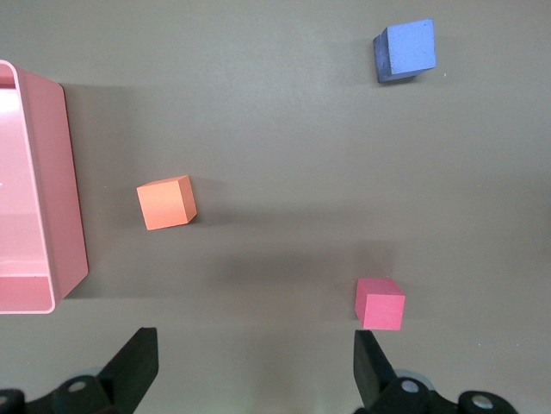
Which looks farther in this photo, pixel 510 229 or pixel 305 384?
pixel 305 384

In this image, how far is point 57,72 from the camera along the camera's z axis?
0.48m

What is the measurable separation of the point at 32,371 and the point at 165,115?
0.51 metres

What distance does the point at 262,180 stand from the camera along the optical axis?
51.6 cm

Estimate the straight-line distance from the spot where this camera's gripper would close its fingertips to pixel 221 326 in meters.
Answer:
0.44

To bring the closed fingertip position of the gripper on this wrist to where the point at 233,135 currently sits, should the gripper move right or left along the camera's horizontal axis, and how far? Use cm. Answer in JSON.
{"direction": "left", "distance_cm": 5.6}

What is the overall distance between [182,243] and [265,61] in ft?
1.00

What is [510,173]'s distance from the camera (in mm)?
520

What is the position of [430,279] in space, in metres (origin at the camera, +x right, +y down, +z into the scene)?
(0.256, 0.114, 0.557)

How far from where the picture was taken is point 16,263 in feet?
1.76

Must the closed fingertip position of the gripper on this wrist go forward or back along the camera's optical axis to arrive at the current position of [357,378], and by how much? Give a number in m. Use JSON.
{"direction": "back", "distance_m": 0.021}

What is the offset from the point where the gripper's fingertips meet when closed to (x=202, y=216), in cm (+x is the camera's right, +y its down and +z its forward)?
(-10.9, -5.4, 36.3)

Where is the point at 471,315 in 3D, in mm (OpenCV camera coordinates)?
(335, 181, 574)

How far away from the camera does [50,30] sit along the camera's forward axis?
18.32 inches

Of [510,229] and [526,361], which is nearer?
[510,229]

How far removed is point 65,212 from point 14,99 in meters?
0.18

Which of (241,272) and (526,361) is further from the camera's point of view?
(526,361)

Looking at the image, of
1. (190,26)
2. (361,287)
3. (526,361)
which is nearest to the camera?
(190,26)

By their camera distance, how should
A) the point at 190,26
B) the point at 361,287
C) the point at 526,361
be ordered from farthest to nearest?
the point at 526,361
the point at 361,287
the point at 190,26

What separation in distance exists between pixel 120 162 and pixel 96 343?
320 mm

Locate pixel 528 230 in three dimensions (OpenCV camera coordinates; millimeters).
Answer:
(410, 33, 542)

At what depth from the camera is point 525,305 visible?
572mm

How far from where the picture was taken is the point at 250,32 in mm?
469

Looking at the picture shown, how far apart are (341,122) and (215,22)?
228 millimetres

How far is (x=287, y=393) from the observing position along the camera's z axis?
603mm

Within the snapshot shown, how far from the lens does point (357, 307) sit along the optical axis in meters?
0.55

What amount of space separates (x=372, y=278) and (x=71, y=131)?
523mm
